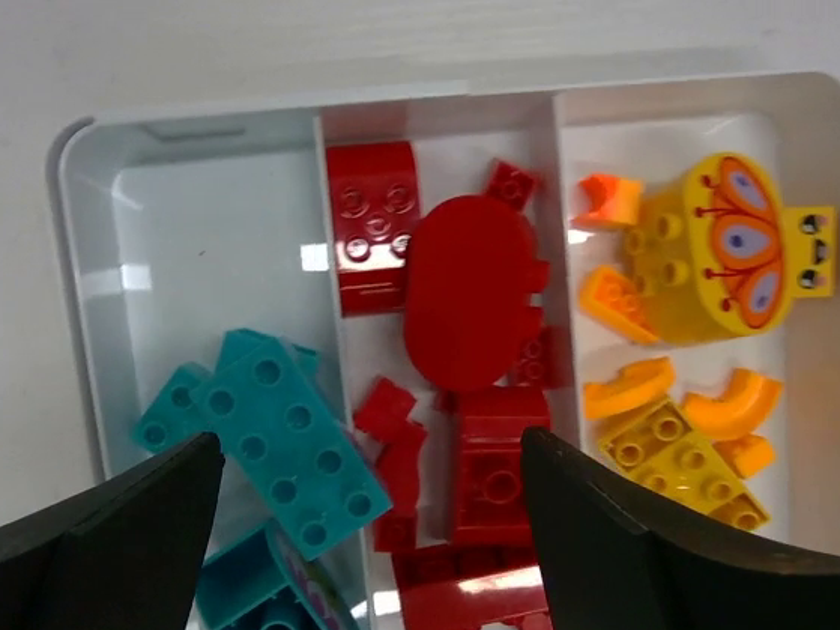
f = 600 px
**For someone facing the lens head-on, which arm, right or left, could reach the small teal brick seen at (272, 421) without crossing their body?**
Right.

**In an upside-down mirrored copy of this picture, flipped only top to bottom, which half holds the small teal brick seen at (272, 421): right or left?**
Left.

